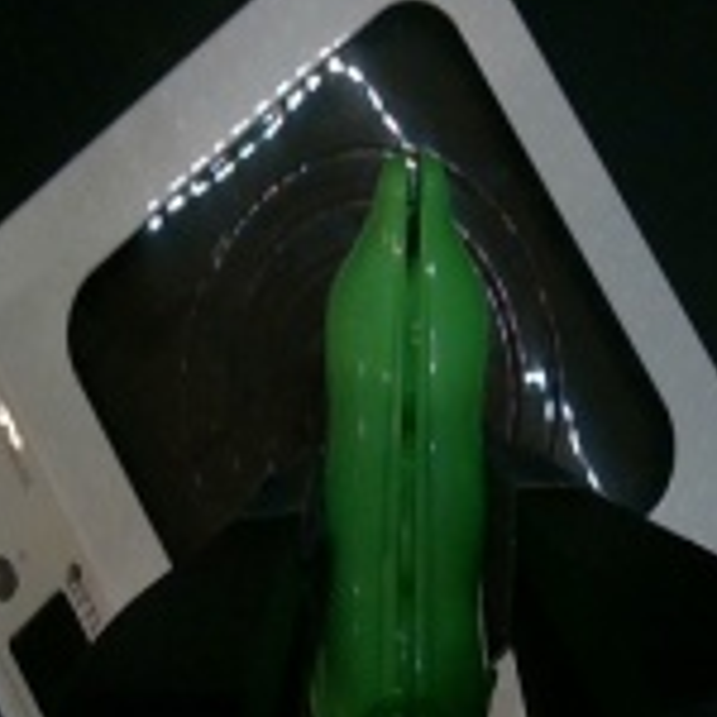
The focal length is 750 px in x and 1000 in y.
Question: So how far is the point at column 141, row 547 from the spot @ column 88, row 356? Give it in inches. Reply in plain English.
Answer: About 1.5 inches, straight-line.

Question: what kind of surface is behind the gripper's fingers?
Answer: a shiny dark panel with faint rings and a pale border

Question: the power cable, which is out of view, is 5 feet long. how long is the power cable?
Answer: 5 feet

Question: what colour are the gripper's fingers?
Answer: green

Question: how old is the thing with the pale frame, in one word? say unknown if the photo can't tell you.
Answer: unknown

